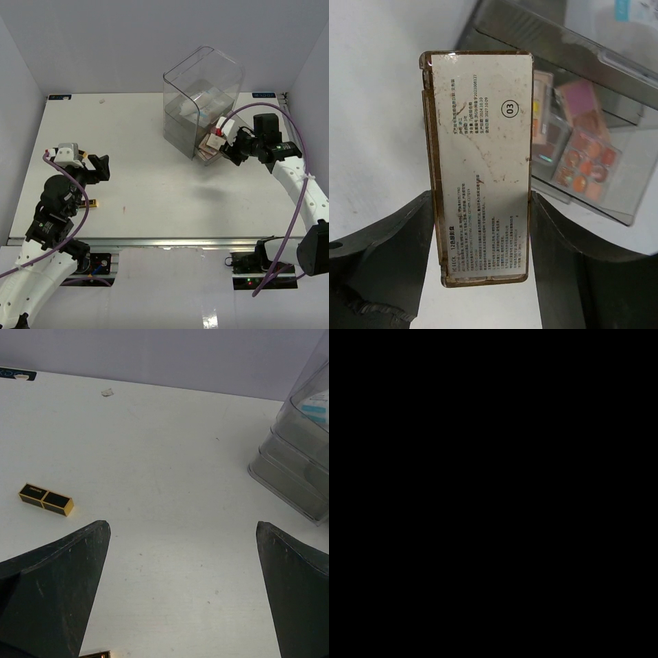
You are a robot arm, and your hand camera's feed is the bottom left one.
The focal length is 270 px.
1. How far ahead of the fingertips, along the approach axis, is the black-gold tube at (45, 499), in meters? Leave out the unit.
0.169
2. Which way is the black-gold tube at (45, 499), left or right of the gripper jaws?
left
